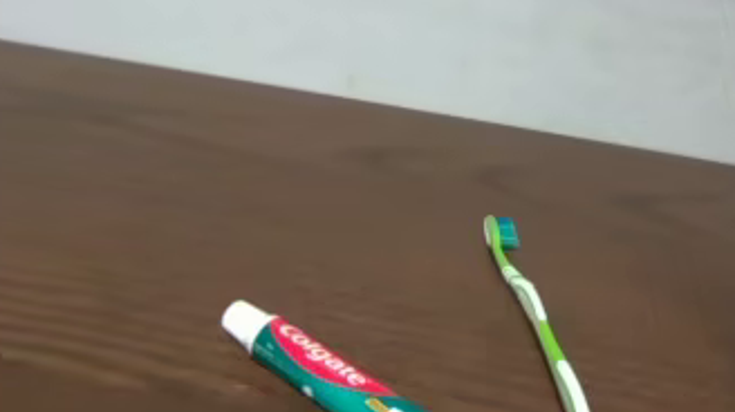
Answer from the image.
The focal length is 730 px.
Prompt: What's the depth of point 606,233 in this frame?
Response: 48.2 centimetres.

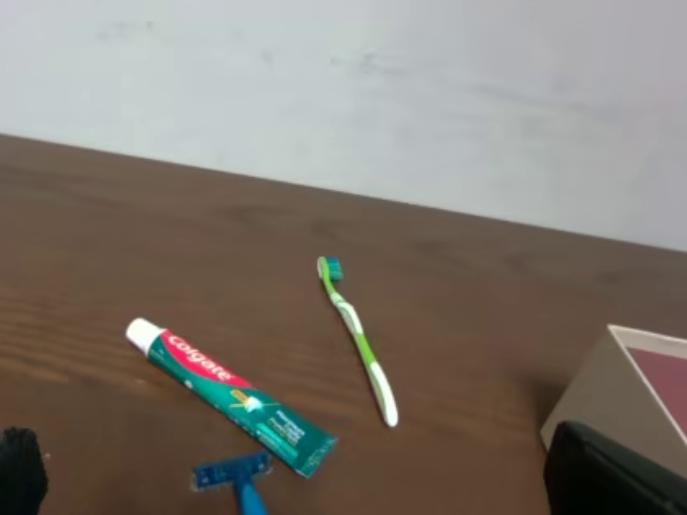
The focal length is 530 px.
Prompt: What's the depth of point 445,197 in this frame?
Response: 63.6 centimetres.

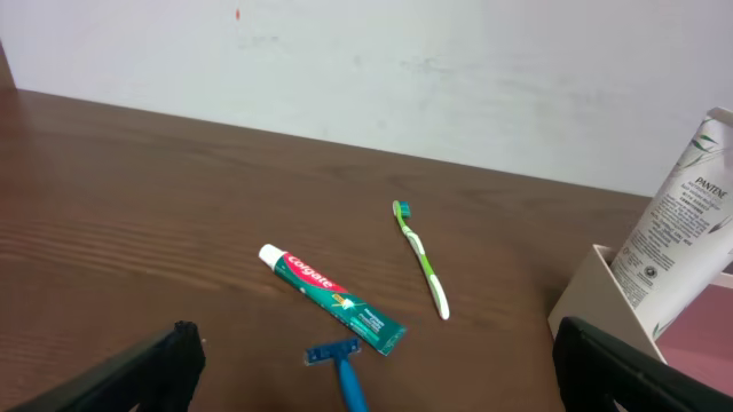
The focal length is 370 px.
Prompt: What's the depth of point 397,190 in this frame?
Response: 51.4 centimetres.

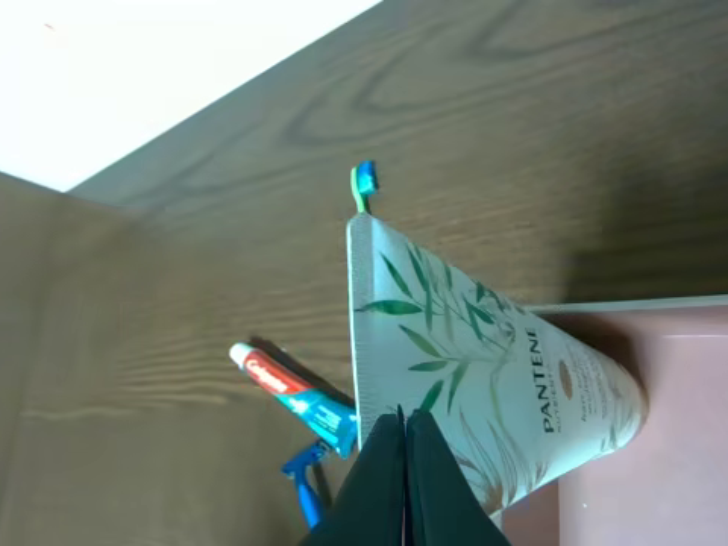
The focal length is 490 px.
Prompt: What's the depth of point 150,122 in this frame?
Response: 63.8 centimetres.

